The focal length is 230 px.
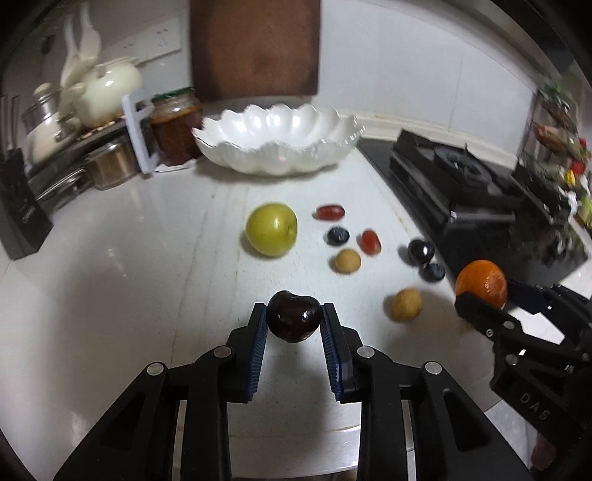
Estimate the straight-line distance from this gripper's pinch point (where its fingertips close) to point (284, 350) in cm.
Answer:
4.4

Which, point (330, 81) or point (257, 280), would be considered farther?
point (330, 81)

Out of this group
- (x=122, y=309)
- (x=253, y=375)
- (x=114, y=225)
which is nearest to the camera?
(x=253, y=375)

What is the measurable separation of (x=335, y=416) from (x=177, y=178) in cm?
39.0

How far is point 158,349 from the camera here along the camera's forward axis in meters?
0.15

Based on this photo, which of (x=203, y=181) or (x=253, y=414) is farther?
(x=203, y=181)

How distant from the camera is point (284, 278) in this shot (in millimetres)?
199

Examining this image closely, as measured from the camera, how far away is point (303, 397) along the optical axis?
13.0 cm

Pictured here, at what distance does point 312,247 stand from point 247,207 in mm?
101

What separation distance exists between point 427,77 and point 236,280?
634 mm

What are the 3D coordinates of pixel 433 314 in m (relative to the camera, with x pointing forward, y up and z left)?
(0.168, -0.056, -0.124)

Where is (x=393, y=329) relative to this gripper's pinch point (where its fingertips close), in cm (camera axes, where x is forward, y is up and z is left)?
(3.2, -2.7, -8.1)

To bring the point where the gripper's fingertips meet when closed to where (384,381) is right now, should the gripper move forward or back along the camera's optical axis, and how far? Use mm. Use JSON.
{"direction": "back", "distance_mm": 73}

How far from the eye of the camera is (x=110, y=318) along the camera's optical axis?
16.0 cm

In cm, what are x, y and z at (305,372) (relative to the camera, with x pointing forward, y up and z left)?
(14.2, -8.4, -0.9)

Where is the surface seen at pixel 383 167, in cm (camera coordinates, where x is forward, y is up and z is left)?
(34.7, 14.3, -15.3)

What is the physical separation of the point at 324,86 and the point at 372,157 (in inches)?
8.49

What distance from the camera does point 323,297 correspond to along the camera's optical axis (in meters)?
0.18

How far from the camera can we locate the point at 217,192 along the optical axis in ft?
0.98

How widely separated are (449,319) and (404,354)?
60 mm

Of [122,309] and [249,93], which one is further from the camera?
[249,93]

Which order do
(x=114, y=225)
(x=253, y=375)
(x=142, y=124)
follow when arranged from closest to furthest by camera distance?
(x=253, y=375), (x=114, y=225), (x=142, y=124)

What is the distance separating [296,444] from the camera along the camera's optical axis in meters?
0.11

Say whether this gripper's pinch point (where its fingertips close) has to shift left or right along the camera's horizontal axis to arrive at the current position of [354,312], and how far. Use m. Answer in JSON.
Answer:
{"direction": "right", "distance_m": 0.049}

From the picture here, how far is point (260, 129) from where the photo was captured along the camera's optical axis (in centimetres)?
42.6

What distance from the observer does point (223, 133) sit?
0.38 meters

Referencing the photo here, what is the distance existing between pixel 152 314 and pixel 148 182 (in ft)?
0.93
